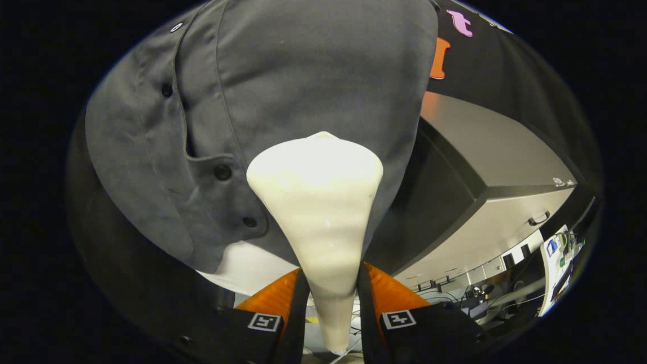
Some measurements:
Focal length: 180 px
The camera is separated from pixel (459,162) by 11.6 centimeters.
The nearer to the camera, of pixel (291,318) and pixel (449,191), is pixel (291,318).
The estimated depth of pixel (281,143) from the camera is 13.4 centimeters.
